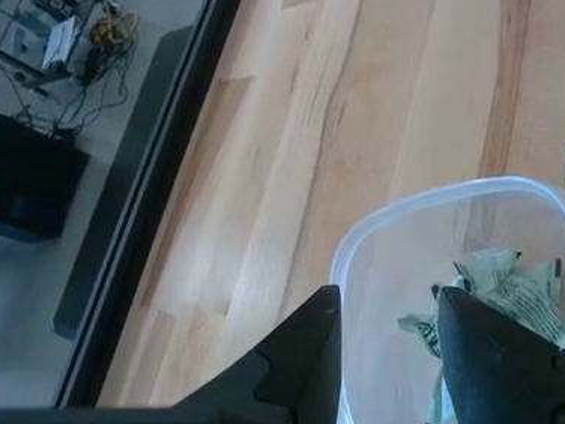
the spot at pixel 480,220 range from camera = 199 millimetres
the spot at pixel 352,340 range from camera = 221 millimetres
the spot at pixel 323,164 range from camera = 274 millimetres
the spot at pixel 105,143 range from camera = 2501 millimetres
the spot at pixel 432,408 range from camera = 175 millimetres
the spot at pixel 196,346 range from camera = 292 millimetres
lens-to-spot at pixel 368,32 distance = 287 millimetres
